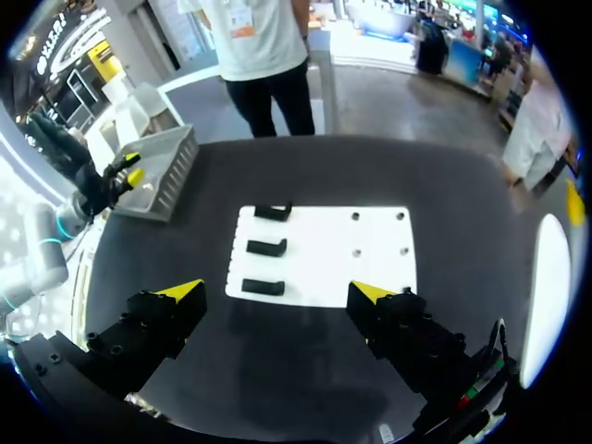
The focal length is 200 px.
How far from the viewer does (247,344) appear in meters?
0.25

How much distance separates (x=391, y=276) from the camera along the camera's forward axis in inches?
9.83

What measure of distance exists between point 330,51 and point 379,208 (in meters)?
0.87

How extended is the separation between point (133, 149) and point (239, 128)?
3.954 ft

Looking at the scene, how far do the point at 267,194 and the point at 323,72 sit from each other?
829 millimetres

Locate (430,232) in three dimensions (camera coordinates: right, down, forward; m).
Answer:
(0.250, 0.029, 0.267)

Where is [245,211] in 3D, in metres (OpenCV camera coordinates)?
(-0.069, -0.008, 0.345)

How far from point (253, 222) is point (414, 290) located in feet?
0.94

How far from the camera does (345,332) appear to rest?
0.23 meters

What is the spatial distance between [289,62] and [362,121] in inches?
40.94

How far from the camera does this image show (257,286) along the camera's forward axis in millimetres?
264

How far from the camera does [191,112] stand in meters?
1.27

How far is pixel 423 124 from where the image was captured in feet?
4.17

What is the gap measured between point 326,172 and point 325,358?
12.47 inches

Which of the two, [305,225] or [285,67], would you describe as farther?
[285,67]

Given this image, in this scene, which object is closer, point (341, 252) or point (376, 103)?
point (341, 252)

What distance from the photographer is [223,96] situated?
1.52m

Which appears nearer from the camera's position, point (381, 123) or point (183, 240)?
point (183, 240)

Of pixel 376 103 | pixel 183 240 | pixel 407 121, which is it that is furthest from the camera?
pixel 376 103

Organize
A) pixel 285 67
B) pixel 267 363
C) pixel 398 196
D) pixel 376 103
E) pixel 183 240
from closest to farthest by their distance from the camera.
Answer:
1. pixel 267 363
2. pixel 398 196
3. pixel 183 240
4. pixel 285 67
5. pixel 376 103

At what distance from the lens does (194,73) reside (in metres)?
0.83

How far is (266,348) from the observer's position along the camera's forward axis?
0.791 ft

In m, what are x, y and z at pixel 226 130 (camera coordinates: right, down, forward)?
(-0.511, -0.747, 1.557)
